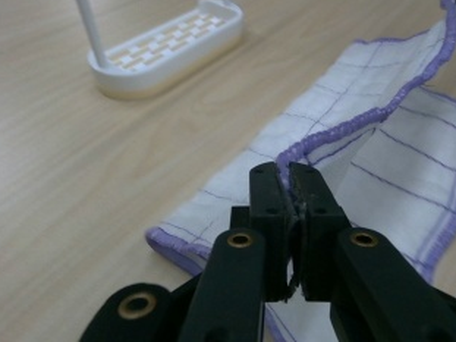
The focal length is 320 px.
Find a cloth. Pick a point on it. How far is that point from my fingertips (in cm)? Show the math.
Where the fingertips would meet: at (285, 184), depth ≈ 11.2 cm
Cloth: at (389, 137), depth ≈ 24.9 cm
Forward = object depth - fingertip depth = 24.9 - 11.2 = 13.7 cm
Right of the fingertips ≈ 9.5 cm
Down from the fingertips ≈ -2.9 cm
Total distance = √(forward² + right² + down²) = √(13.7² + 9.5² + (-2.9)²) = 16.9 cm
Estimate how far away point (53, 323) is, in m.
0.149
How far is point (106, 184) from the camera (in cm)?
20.5
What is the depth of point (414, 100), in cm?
28.3
